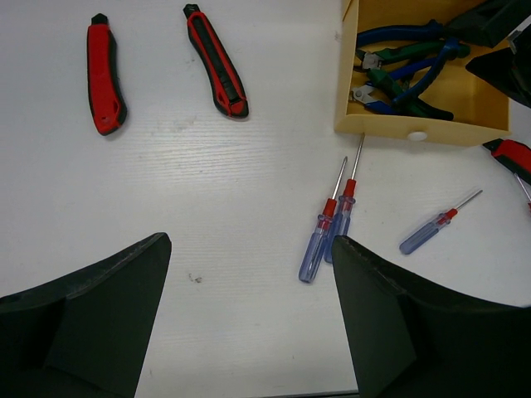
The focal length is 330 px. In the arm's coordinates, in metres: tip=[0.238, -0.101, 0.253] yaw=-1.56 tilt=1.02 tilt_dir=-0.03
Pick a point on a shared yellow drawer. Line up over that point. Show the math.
Shared yellow drawer: pixel (479, 108)
Going straight down, the gripper lands at: (245, 246)
Offset right in the image ≈ 0.290 m
Offset up in the image ≈ 0.173 m
Image right, in the arm's axes = (cos(yaw), sin(yaw)) = (cos(-1.56), sin(-1.56)) = (0.011, -1.000)
Image up, in the arm's axes = (-sin(yaw), cos(yaw)) = (1.000, 0.011)
Move = offset right * image right + offset up * image up = 0.290 * (0.011, -1.000) + 0.173 * (1.000, 0.011) = (0.176, -0.288) m
Target = tip + move = (0.238, -0.101) + (0.176, -0.288) = (0.414, -0.389) m
Distance to move = sqrt(0.176^2 + (-0.288)^2) = 0.338 m
Lined up before moving (within 0.02 m)? 0.338 >= 0.02, so no
